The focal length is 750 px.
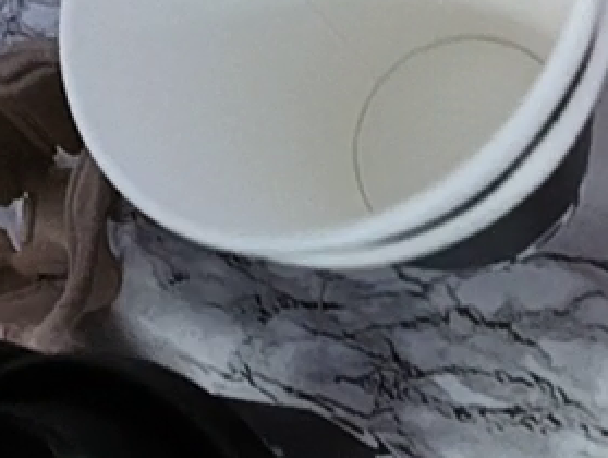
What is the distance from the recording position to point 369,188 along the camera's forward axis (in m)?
0.205

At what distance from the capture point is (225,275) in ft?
0.797

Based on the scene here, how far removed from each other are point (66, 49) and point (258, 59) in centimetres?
5.2

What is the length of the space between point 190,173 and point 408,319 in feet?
0.374

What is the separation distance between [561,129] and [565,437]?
0.121 metres

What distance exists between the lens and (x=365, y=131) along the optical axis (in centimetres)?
20.8

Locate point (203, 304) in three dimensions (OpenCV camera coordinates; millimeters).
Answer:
(-33, 25, 244)

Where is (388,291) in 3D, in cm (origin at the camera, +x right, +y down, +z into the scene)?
(2.5, 1.8, 21.9)

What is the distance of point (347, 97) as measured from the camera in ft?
0.652

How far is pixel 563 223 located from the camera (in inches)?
7.42

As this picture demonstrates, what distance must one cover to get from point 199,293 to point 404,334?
2.78 inches

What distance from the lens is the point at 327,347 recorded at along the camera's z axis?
0.223 m

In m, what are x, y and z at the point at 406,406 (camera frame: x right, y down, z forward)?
(0.029, 0.051, 0.210)

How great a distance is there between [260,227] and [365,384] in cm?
13.0

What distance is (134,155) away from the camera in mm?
110

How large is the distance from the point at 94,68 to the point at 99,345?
0.535ft

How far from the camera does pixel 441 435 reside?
0.671ft

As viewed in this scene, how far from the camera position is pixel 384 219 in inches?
3.46
